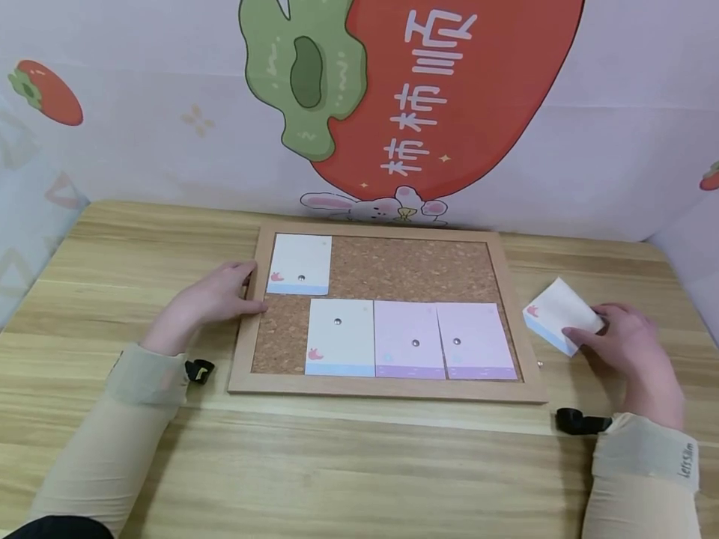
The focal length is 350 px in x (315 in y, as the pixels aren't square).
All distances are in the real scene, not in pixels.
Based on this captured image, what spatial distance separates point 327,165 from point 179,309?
28.4 centimetres

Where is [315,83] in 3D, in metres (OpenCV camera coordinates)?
(-0.049, -0.231, 0.391)

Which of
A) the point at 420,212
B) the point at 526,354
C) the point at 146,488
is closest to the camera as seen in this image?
the point at 146,488

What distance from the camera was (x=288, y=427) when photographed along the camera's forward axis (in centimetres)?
41.8

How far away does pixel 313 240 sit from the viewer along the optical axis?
57.0 centimetres

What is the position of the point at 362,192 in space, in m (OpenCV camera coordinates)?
(0.004, -0.128, 0.533)

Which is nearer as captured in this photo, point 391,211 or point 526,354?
point 526,354

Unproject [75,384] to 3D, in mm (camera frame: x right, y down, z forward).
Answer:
(-363, 164, 430)

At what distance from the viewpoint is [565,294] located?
54.0 cm

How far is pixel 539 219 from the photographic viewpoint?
625mm

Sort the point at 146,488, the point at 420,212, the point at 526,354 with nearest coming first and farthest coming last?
the point at 146,488
the point at 526,354
the point at 420,212

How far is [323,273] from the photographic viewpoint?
53.3cm

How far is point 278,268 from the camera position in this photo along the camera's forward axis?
0.530 m

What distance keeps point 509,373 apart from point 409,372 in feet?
0.430

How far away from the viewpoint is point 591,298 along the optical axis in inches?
21.31

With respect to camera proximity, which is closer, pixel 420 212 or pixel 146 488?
pixel 146 488

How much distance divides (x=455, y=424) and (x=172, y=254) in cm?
48.7

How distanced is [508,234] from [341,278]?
1.064 feet

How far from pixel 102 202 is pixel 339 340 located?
499 millimetres

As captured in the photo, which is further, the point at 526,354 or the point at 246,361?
the point at 526,354

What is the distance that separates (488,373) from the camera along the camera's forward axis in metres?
0.465

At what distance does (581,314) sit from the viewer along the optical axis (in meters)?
0.529

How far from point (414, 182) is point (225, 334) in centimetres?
35.9
